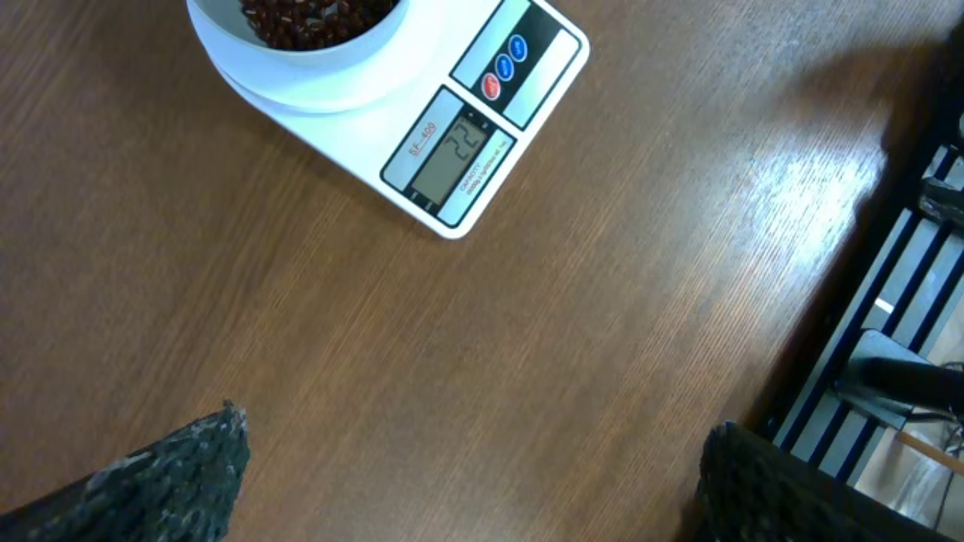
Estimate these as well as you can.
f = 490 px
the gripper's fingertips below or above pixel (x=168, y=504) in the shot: above
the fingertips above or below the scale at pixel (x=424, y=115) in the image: below
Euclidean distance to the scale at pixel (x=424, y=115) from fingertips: 9 in
